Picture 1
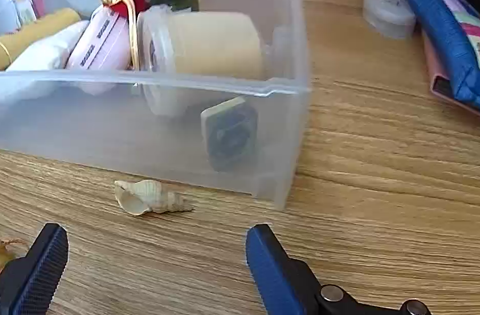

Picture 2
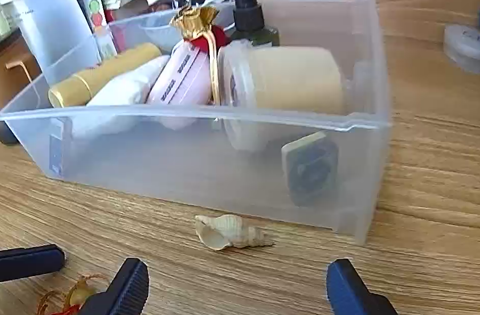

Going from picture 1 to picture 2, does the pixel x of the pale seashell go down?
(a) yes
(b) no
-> b
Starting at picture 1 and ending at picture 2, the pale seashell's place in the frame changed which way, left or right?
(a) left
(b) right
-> b
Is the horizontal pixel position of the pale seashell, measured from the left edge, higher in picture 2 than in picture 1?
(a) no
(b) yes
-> b
